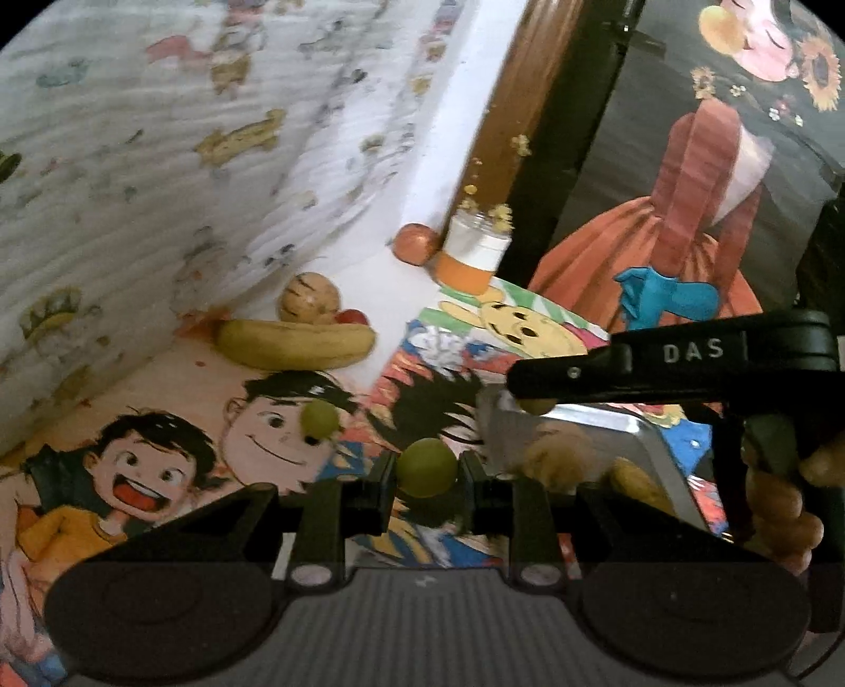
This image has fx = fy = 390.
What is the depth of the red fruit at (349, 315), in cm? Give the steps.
Physical size ≈ 2.8 cm
Edges: (335, 315), (367, 317)
Apparent size = √((367 - 335)² + (317 - 315)²) = 32 px
Distance from the camera = focal length × physical size / apparent size = 390 × 2.8 / 32 = 34.1 cm
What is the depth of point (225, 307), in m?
0.275
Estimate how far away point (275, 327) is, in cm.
26.5
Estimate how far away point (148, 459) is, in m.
0.171
